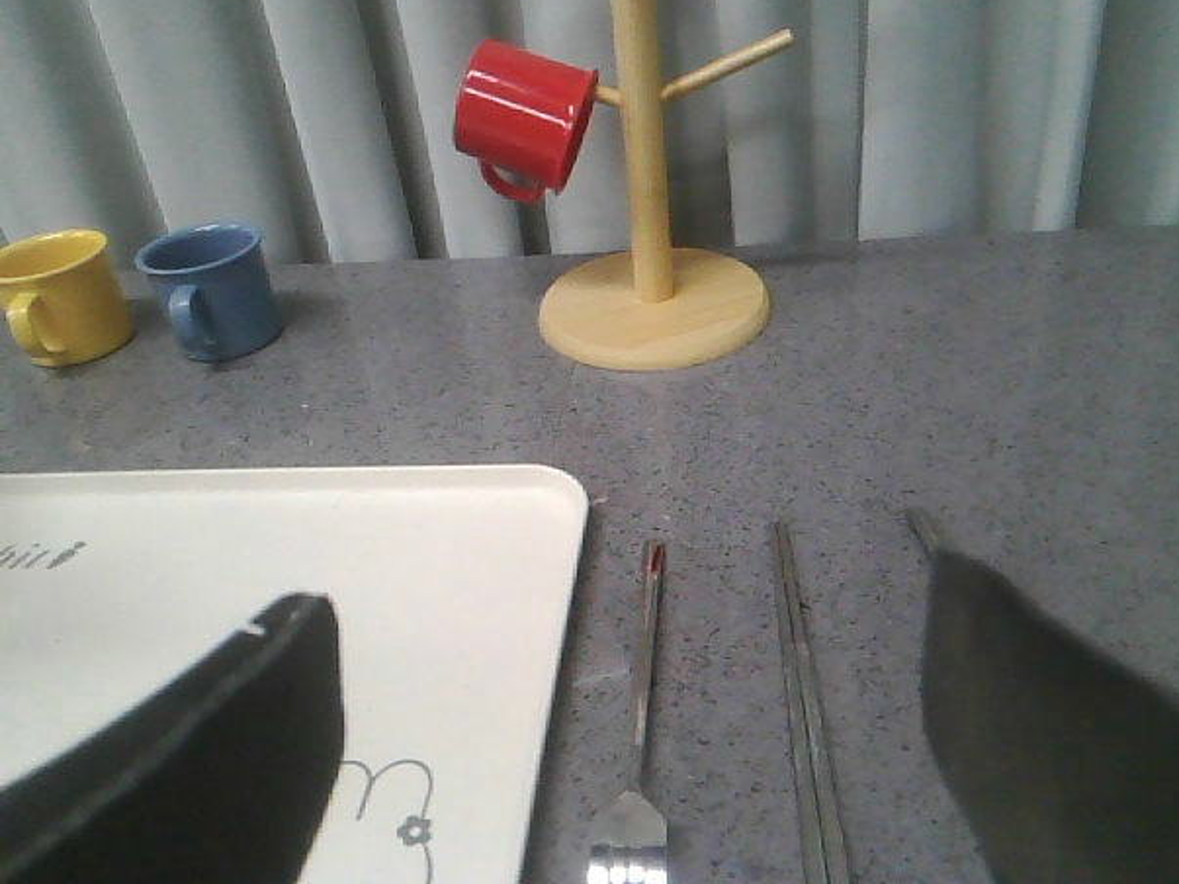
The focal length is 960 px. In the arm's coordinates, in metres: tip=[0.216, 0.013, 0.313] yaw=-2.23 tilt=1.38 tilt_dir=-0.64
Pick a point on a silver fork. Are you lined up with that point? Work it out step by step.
Silver fork: at (628, 830)
Going straight down, the gripper lands: below the image
Gap right in the image ~ -0.027 m
Gap up in the image ~ 0.116 m
Image right, in the arm's axes = (cos(yaw), sin(yaw)) = (cos(-2.23), sin(-2.23)) = (-0.612, -0.790)
Image up, in the arm's axes = (-sin(yaw), cos(yaw)) = (0.790, -0.612)
Move = gap right * image right + gap up * image up = -0.027 * (-0.612, -0.790) + 0.116 * (0.790, -0.612) = (0.108, -0.050) m
Target = tip + move = (0.216, 0.013) + (0.108, -0.050) = (0.324, -0.037) m
Length of the move = sqrt(0.108**2 + (-0.050)**2) = 0.119 m
Lined up (within 0.02 m)? 0.119 >= 0.02, so no
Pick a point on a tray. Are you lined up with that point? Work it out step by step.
Tray: at (444, 566)
Going straight down, the gripper lands: below the image
Gap right in the image ~ -0.108 m
Gap up in the image ~ 0.245 m
Image right, in the arm's axes = (cos(yaw), sin(yaw)) = (cos(-2.23), sin(-2.23)) = (-0.612, -0.790)
Image up, in the arm's axes = (-sin(yaw), cos(yaw)) = (0.790, -0.612)
Move = gap right * image right + gap up * image up = -0.108 * (-0.612, -0.790) + 0.245 * (0.790, -0.612) = (0.260, -0.065) m
Target = tip + move = (0.216, 0.013) + (0.260, -0.065) = (0.476, -0.052) m
Length of the move = sqrt(0.260**2 + (-0.065)**2) = 0.268 m
Lined up (within 0.02 m)? 0.268 >= 0.02, so no
